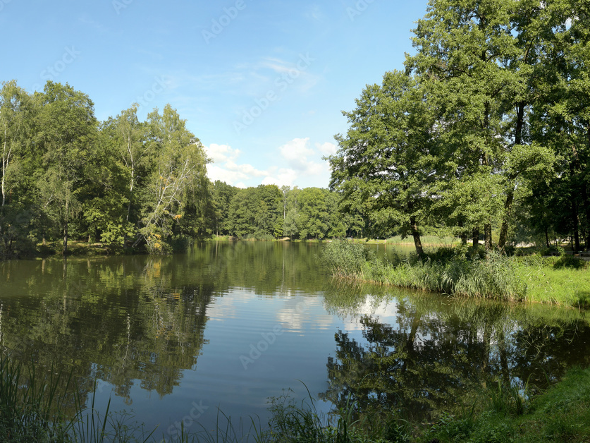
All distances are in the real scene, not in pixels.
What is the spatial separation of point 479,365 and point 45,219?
39683mm

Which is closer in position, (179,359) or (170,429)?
(170,429)

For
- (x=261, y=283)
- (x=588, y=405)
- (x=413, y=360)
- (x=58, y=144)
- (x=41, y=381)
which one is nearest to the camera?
(x=588, y=405)

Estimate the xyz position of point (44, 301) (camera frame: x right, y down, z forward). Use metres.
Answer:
(-11.21, 3.60, 17.51)

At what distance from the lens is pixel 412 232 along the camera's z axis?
2678 cm

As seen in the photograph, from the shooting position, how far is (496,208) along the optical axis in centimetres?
1938

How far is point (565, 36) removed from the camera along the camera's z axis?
19884mm

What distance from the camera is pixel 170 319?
1512 cm

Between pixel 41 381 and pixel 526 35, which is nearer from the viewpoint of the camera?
pixel 41 381

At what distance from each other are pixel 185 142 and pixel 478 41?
142ft

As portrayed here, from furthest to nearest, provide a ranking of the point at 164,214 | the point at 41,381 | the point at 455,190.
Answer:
1. the point at 164,214
2. the point at 455,190
3. the point at 41,381

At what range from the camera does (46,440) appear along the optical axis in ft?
16.7

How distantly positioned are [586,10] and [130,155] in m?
47.9

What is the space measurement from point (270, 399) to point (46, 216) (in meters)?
37.3

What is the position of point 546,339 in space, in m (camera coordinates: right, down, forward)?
(8.42, 3.95, 12.14)

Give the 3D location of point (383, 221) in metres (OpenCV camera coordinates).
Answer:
(6.01, 0.03, 25.23)

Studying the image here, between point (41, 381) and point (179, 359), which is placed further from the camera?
point (179, 359)

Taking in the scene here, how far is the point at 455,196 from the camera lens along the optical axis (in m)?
20.1

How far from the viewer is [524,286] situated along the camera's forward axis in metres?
18.4

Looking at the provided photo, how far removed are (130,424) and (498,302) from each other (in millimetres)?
17537

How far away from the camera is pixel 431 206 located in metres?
22.4

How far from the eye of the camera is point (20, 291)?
1963cm

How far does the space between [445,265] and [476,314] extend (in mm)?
6526
